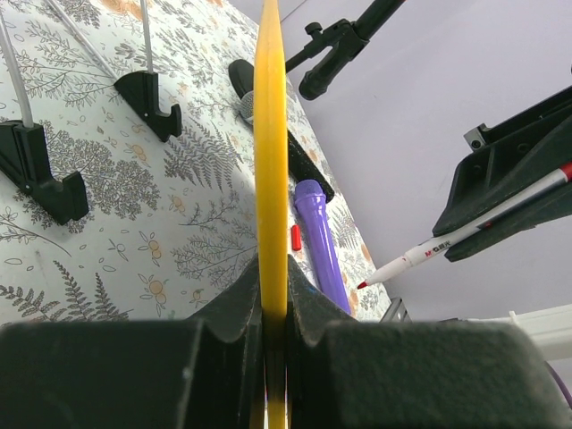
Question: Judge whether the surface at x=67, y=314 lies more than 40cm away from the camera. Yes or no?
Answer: No.

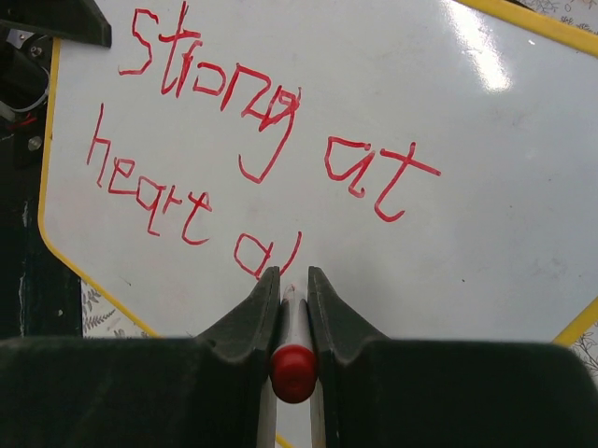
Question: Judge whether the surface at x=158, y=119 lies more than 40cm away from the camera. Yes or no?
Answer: No.

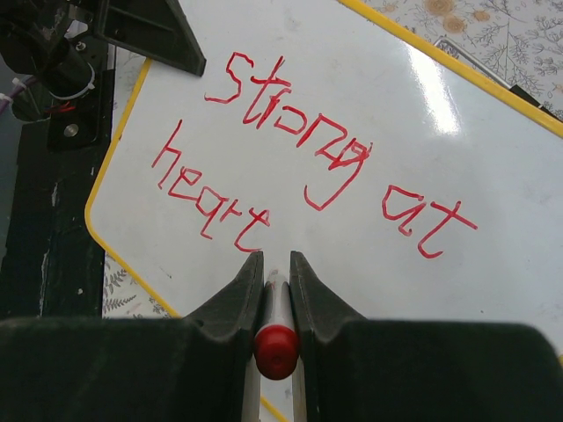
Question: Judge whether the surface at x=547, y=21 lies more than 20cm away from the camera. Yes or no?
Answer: Yes.

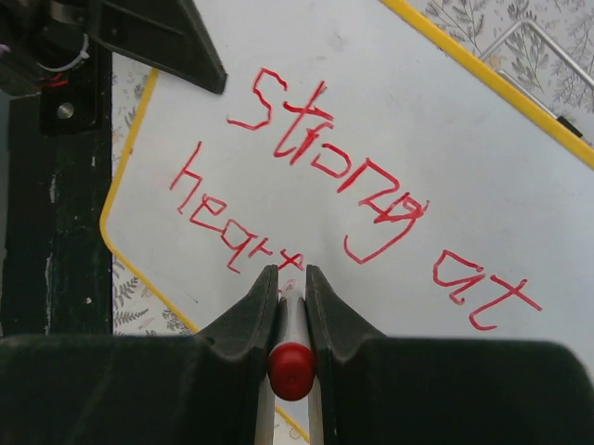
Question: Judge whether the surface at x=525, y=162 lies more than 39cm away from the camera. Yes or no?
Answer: No.

